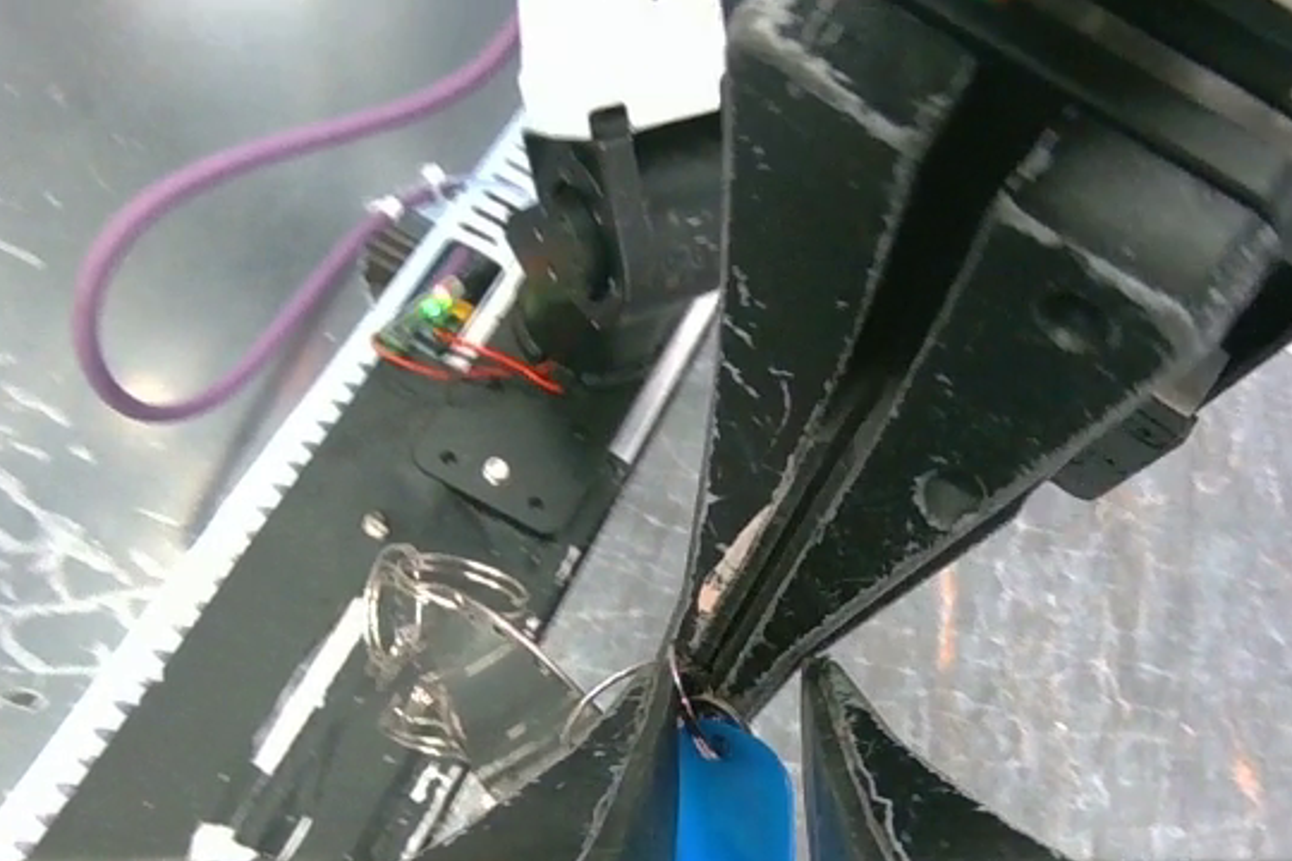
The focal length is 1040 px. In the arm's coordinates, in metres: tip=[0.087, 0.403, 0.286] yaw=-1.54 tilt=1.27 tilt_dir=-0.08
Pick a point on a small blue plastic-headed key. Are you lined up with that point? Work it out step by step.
Small blue plastic-headed key: pixel (733, 826)
Spot straight below the gripper: (742, 681)
Offset right in the picture ≈ 0.002 m
Offset up in the picture ≈ -0.019 m
Picture right, in the arm's axes = (cos(yaw), sin(yaw)) = (cos(-1.54), sin(-1.54)) = (0.031, -1.000)
Picture up, in the arm's axes = (-sin(yaw), cos(yaw)) = (1.000, 0.031)
Move = offset right × picture right + offset up × picture up = 0.002 × (0.031, -1.000) + (-0.019) × (1.000, 0.031) = (-0.019, -0.003) m
New position = tip + move = (0.087, 0.403) + (-0.019, -0.003) = (0.068, 0.400) m
Length of the move = √((-0.019)² + (-0.003)²) = 0.019 m
Lined up (within 0.02 m)? 0.019 < 0.02, so yes
